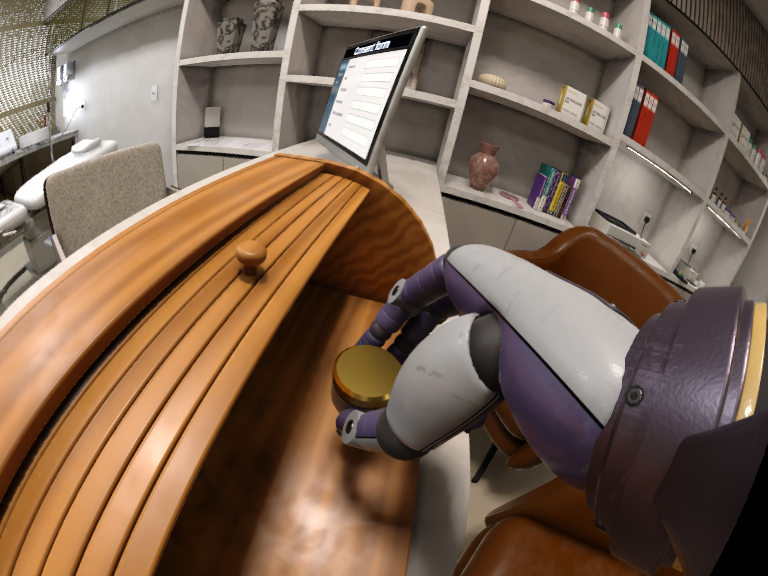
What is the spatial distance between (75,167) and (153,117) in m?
1.39

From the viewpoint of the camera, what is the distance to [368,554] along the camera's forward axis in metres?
0.15

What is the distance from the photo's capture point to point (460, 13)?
3.324 ft

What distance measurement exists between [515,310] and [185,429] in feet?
0.35

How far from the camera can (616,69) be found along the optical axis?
2.868 feet

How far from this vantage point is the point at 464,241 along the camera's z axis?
139.8 centimetres

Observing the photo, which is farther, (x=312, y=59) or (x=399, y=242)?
(x=312, y=59)

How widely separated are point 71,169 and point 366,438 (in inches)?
49.81

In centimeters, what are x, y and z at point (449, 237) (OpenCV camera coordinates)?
(31.5, -24.3, 140.0)

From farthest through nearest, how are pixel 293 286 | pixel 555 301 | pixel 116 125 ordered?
pixel 116 125
pixel 293 286
pixel 555 301

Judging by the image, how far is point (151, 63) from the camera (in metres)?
1.24

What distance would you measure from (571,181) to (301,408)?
1.58m

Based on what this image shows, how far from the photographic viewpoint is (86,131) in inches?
60.67

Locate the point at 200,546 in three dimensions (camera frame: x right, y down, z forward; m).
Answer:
(-0.130, 0.183, 0.125)

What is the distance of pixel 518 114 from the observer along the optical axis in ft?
4.16

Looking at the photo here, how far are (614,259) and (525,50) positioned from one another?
1.14m

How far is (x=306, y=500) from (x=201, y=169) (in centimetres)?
173.7

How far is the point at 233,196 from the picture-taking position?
0.621 ft

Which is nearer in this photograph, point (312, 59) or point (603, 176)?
point (603, 176)

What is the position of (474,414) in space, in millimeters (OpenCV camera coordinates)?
(27, 38, 81)

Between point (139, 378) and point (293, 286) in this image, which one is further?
point (293, 286)

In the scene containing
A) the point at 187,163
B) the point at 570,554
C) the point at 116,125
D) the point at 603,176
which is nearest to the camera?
the point at 570,554

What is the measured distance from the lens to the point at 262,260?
13.5cm
